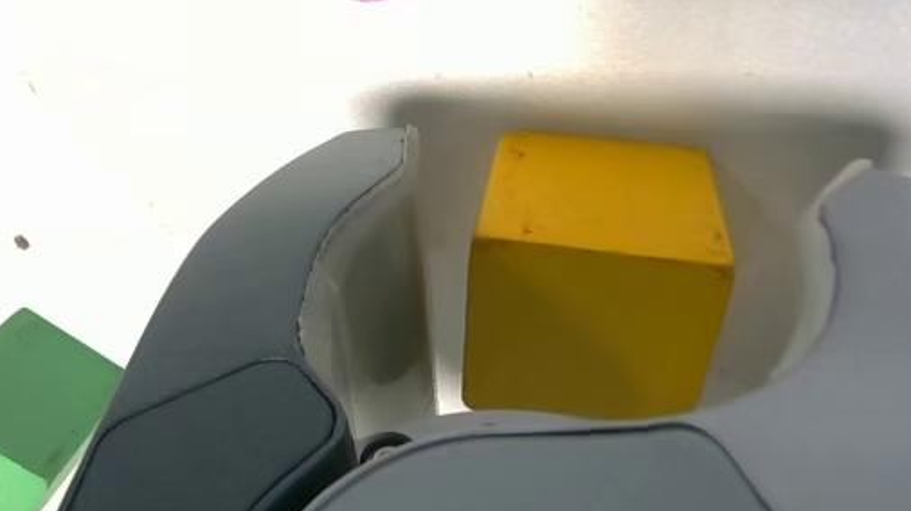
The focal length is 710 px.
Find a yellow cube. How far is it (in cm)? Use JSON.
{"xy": [598, 272], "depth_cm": 11.0}
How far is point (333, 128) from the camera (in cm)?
15.4
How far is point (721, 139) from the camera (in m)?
0.135
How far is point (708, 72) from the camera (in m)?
0.129
